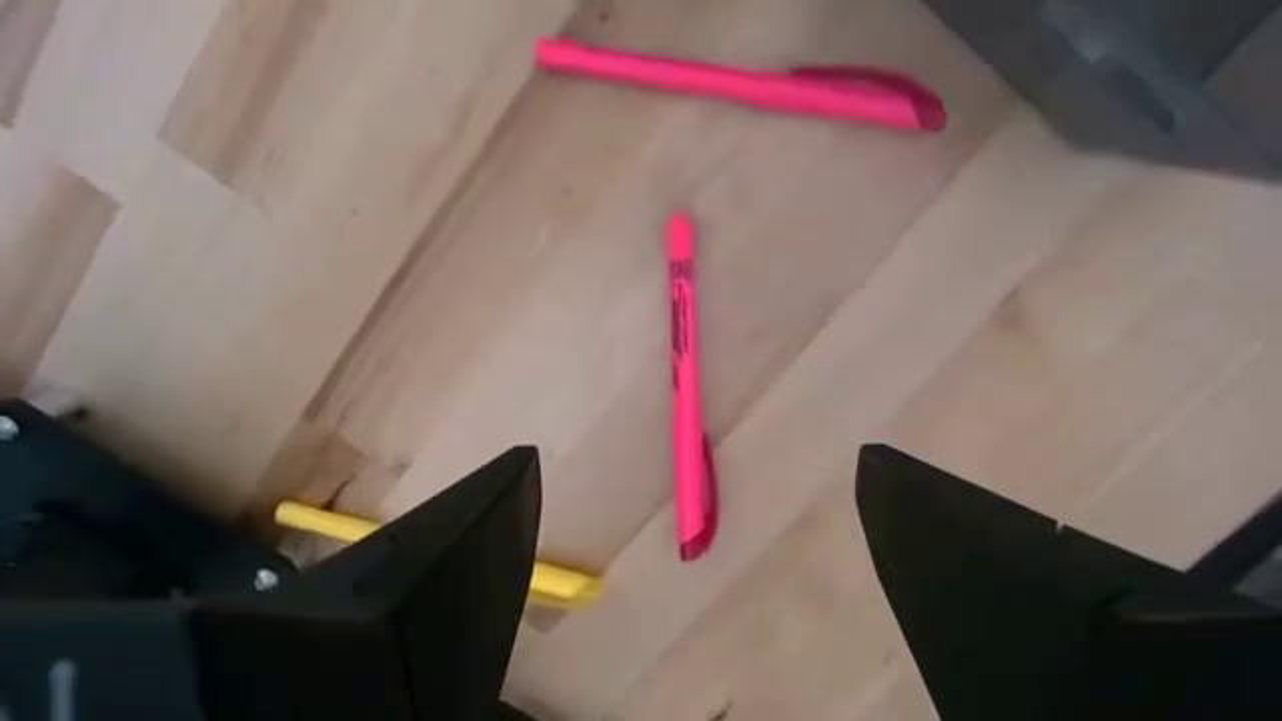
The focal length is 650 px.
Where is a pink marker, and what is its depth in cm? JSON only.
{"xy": [692, 451], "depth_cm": 25.0}
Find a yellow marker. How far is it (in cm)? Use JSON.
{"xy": [563, 589], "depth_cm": 26.7}
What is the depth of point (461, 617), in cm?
7.2
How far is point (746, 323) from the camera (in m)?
0.243
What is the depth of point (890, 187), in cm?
22.7
